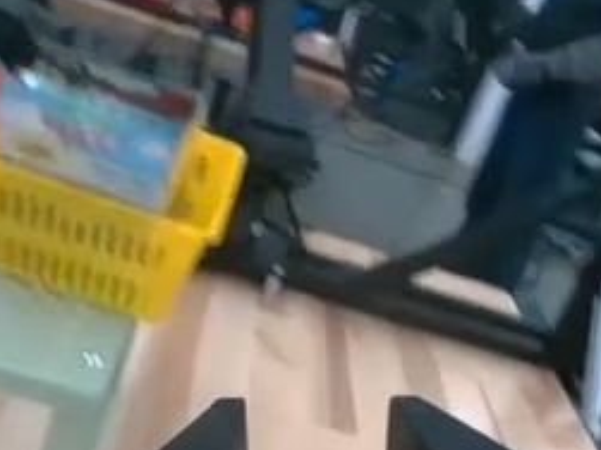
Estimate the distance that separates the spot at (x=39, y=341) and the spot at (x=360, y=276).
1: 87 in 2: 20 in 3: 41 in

2

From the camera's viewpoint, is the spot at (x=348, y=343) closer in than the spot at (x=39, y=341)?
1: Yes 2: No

2

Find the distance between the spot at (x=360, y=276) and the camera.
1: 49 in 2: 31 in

2

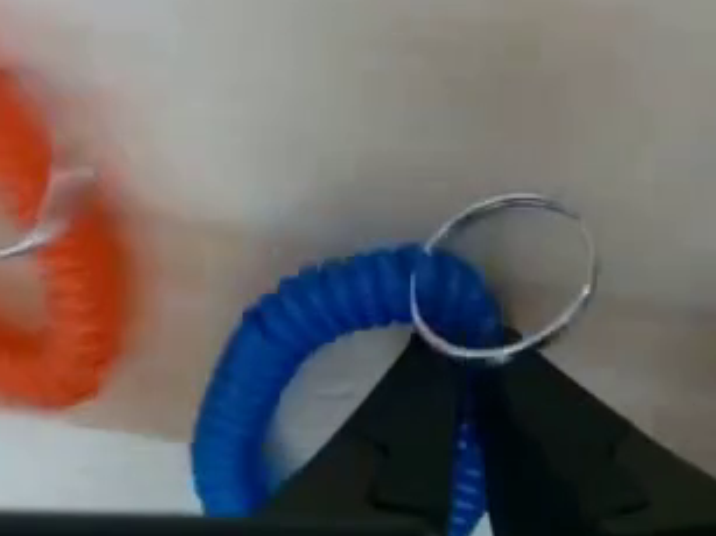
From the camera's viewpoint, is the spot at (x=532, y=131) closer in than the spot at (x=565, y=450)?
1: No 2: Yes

1

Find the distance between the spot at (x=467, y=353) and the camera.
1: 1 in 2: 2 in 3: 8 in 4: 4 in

4

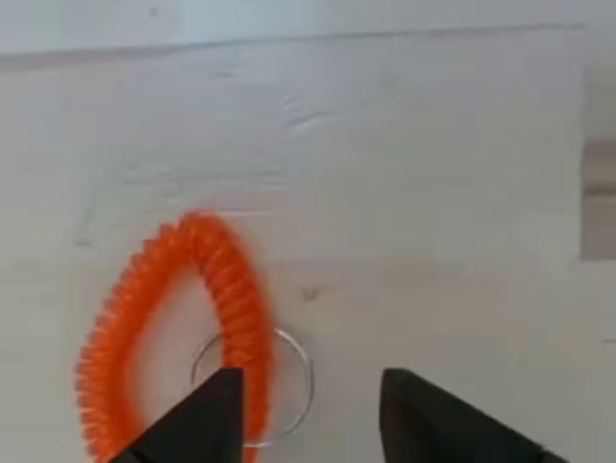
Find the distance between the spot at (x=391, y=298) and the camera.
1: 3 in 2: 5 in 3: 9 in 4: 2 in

2

